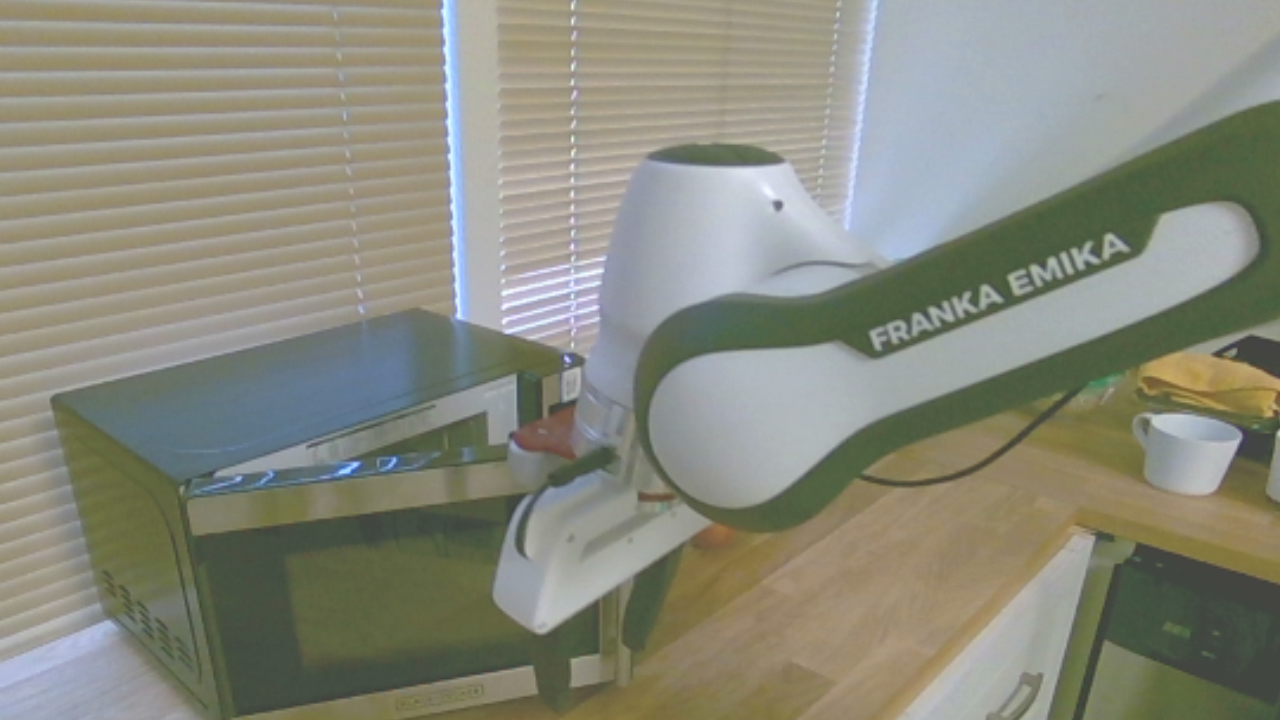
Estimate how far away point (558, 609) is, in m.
0.52
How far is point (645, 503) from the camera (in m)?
0.54
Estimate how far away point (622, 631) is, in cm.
67.2
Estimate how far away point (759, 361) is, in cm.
36.0
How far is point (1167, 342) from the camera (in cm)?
30.1
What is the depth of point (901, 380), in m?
0.34
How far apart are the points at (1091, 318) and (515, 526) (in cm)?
28.9
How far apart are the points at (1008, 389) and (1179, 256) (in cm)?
6.2
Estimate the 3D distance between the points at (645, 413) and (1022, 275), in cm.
15.0
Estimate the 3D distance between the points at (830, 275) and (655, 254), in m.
0.08
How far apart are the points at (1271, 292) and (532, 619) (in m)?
0.35
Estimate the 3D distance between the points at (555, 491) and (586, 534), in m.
0.03
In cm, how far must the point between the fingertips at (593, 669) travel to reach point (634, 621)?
4.5
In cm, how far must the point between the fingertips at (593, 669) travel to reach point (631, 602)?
5.3
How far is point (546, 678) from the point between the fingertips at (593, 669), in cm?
5.5
